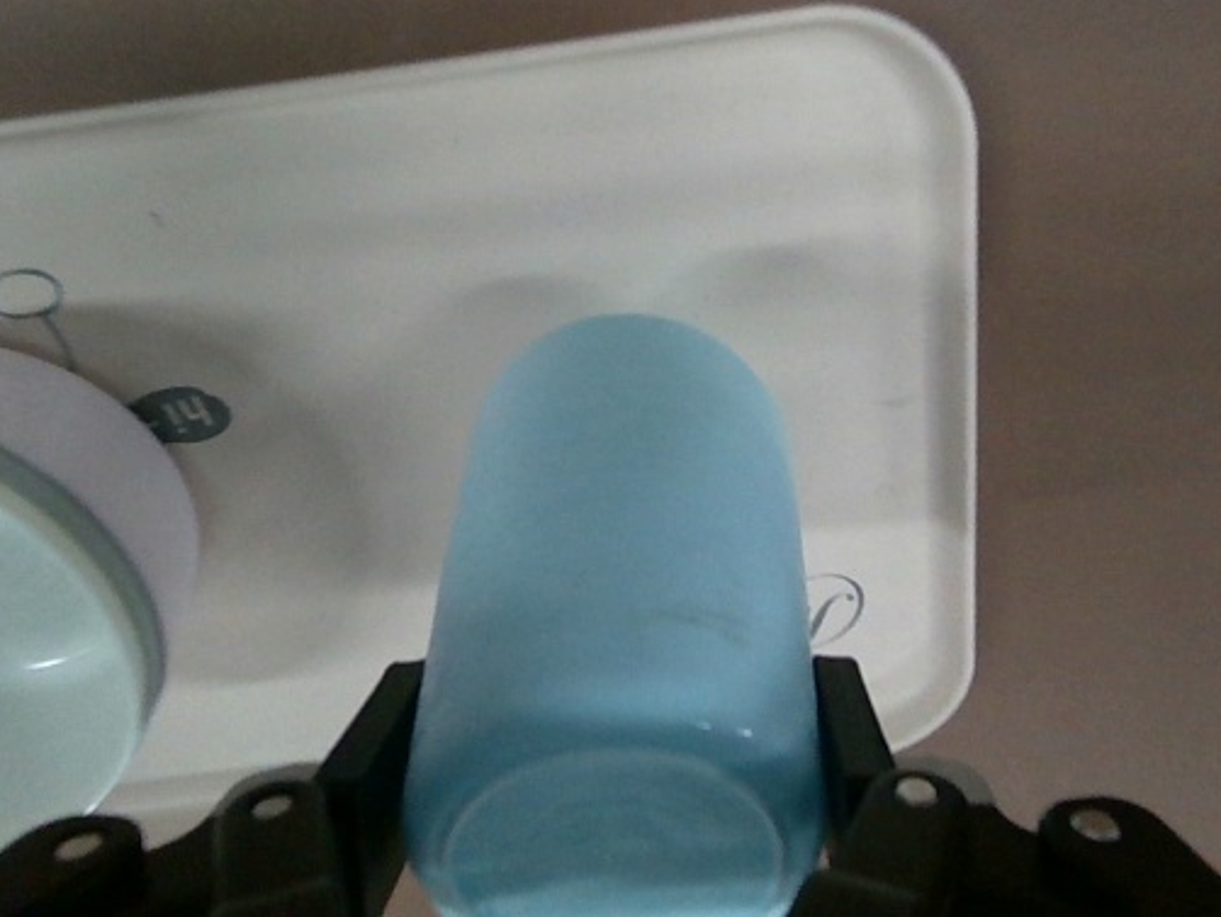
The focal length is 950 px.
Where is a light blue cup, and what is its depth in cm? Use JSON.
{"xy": [614, 745], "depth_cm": 11.8}
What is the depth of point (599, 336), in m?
0.191
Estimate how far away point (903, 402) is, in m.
0.246
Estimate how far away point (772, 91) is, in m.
0.210
